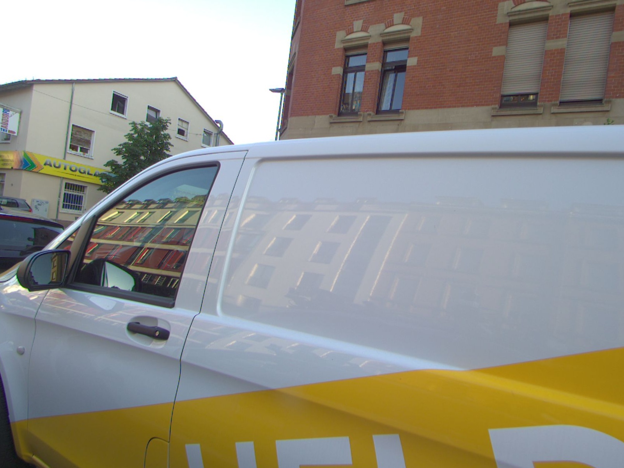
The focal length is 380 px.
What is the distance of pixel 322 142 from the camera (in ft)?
4.61

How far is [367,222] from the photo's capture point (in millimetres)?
1195

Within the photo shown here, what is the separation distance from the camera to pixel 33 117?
74.8 ft

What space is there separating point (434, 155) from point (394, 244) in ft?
0.93

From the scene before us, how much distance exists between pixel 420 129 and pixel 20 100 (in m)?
29.3

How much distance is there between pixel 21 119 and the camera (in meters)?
23.2

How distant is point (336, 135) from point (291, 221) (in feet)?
1.05

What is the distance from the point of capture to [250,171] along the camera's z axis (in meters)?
1.50

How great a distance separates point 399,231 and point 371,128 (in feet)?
1.04

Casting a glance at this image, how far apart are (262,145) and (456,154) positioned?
753 millimetres

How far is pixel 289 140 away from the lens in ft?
4.75

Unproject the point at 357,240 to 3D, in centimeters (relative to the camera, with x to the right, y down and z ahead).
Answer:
(14, 2, 119)

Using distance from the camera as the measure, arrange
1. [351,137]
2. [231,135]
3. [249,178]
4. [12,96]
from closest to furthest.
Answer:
1. [351,137]
2. [231,135]
3. [249,178]
4. [12,96]

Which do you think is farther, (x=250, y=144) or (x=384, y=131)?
(x=250, y=144)

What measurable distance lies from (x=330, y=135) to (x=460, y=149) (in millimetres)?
441

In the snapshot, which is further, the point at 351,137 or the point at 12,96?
the point at 12,96

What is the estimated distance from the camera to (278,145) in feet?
4.69

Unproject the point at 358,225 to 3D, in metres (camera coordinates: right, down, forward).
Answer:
(0.15, -0.02, 1.19)

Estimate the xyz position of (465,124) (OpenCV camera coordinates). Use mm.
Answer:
(424, -290, 1056)

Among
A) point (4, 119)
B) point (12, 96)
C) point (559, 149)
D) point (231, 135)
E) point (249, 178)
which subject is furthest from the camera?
point (12, 96)

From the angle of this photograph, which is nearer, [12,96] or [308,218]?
[308,218]

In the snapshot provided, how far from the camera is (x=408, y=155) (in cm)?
118

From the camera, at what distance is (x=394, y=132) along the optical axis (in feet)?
3.93
